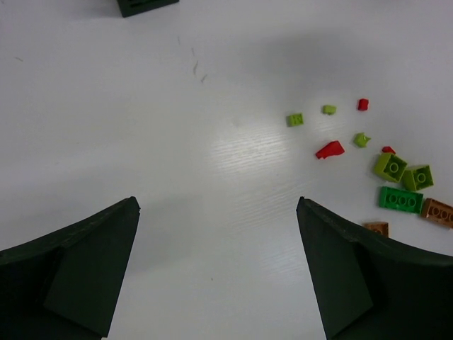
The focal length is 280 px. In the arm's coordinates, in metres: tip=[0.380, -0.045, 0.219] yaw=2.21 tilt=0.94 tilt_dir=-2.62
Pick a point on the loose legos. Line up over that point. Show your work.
Loose legos: at (401, 200)
Spot straight below the gripper: (197, 194)
Offset right in the image ≈ 0.300 m
Offset up in the image ≈ -0.012 m
Image right, in the arm's axes = (cos(yaw), sin(yaw)) = (cos(2.21), sin(2.21)) = (-0.597, 0.803)
Image up, in the arm's axes = (-sin(yaw), cos(yaw)) = (-0.803, -0.597)
Move = offset right × image right + offset up × image up = 0.300 × (-0.597, 0.803) + (-0.012) × (-0.803, -0.597) = (-0.169, 0.248) m
Goal = tip + move = (0.380, -0.045) + (-0.169, 0.248) = (0.211, 0.203) m
Distance to move = √((-0.169)² + 0.248²) = 0.300 m
Lined up to begin with (within 0.02 m)? 0.300 ≥ 0.02, so no
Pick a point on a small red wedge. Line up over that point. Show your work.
Small red wedge: at (330, 149)
Spot straight below the gripper: (197, 194)
Offset right in the image ≈ 0.181 m
Offset up in the image ≈ 0.060 m
Image right, in the arm's axes = (cos(yaw), sin(yaw)) = (cos(2.21), sin(2.21)) = (-0.597, 0.803)
Image up, in the arm's axes = (-sin(yaw), cos(yaw)) = (-0.803, -0.597)
Move = offset right × image right + offset up × image up = 0.181 × (-0.597, 0.803) + 0.060 × (-0.803, -0.597) = (-0.156, 0.110) m
Goal = tip + move = (0.380, -0.045) + (-0.156, 0.110) = (0.224, 0.065) m
Distance to move = √((-0.156)² + 0.110²) = 0.191 m
Lined up to begin with (within 0.02 m)? 0.191 ≥ 0.02, so no
